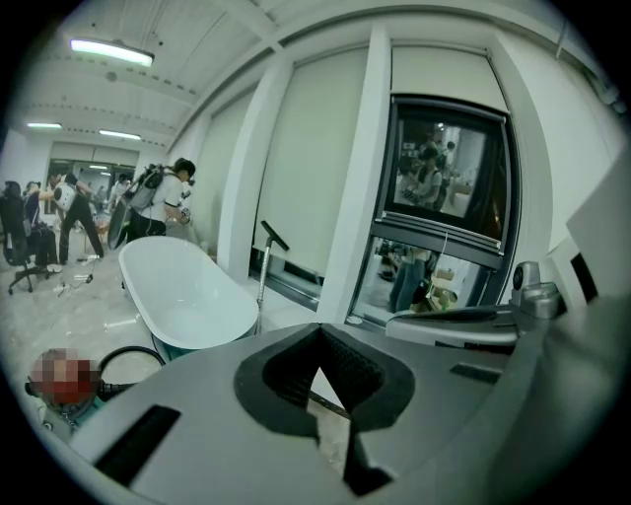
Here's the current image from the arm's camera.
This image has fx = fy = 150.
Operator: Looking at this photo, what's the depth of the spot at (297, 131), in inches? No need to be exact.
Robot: 36 in
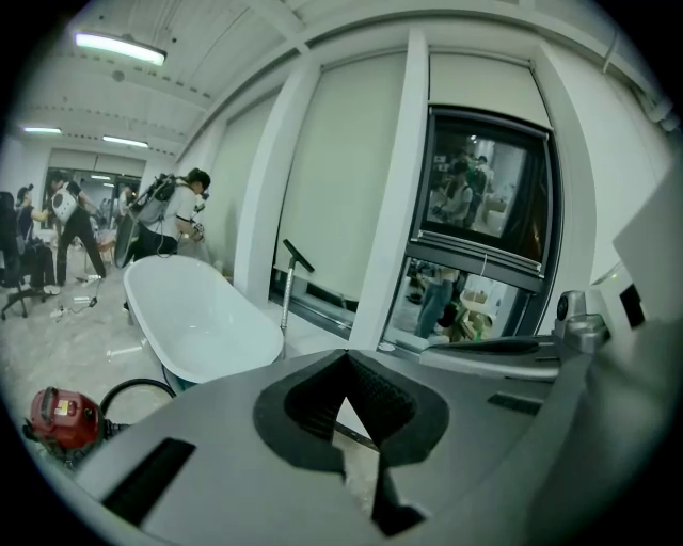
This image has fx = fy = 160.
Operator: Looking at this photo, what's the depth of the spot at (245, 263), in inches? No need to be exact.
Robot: 40 in
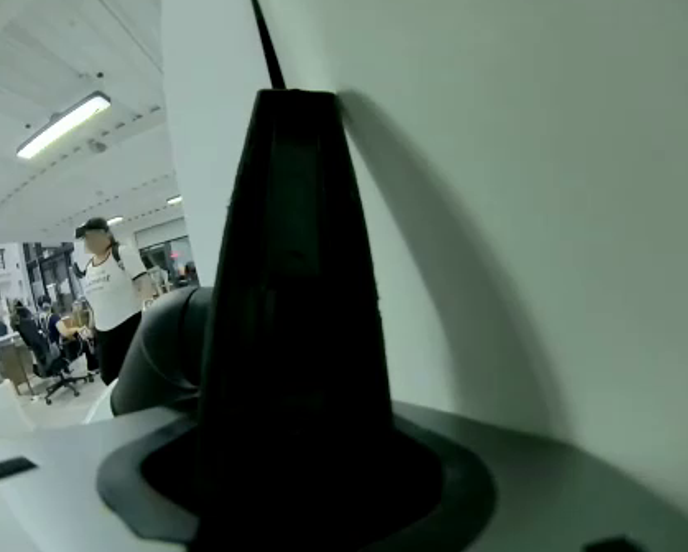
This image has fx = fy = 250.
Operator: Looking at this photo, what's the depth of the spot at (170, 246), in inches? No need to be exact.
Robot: 157 in
